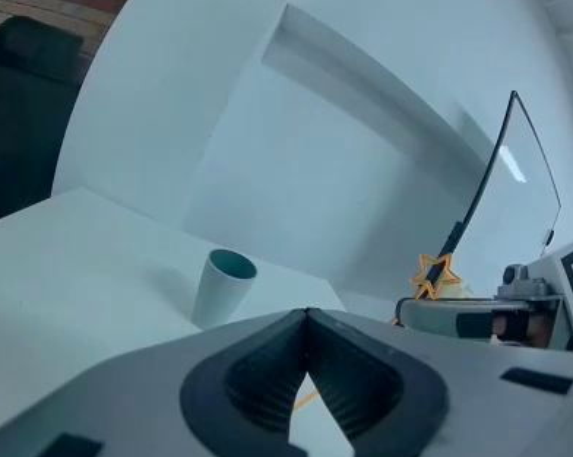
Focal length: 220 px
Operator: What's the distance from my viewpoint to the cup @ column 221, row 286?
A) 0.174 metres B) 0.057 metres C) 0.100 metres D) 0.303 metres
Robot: D
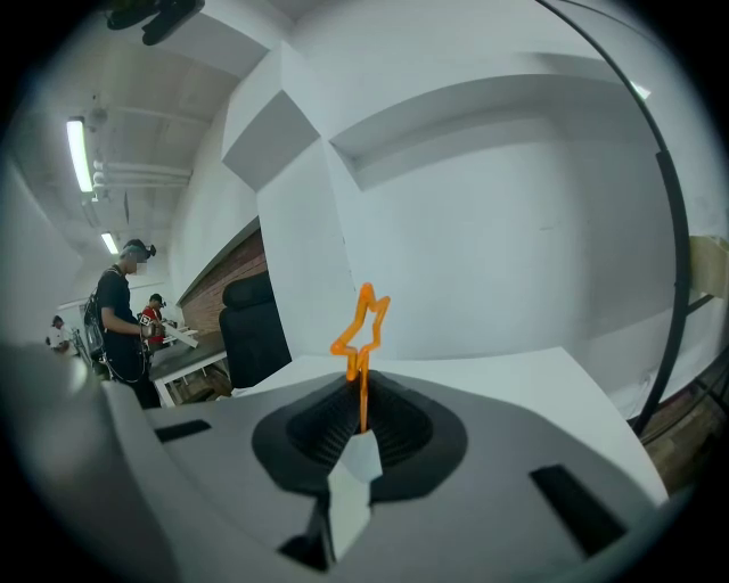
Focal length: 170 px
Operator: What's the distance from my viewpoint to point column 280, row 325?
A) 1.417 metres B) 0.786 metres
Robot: B
